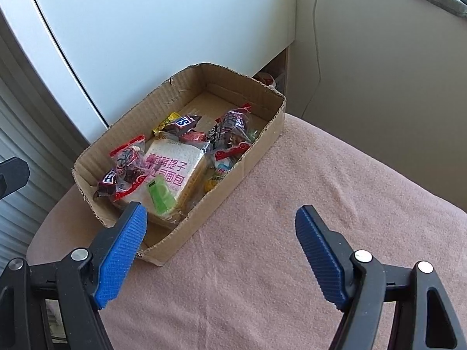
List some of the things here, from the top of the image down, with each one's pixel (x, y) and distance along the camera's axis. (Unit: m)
cardboard box: [208, 90]; 0.406 m
red snack package: [191, 136]; 0.317 m
red snack package: [229, 137]; 0.303 m
packaged bread: [183, 167]; 0.270 m
red snack package: [131, 169]; 0.256 m

